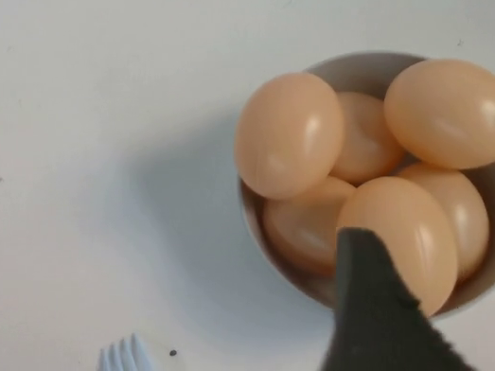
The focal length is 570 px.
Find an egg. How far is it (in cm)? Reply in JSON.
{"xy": [451, 113], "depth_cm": 21.7}
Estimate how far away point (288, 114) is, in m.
0.22
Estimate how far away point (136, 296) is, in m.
0.26
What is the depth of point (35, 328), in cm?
25.8
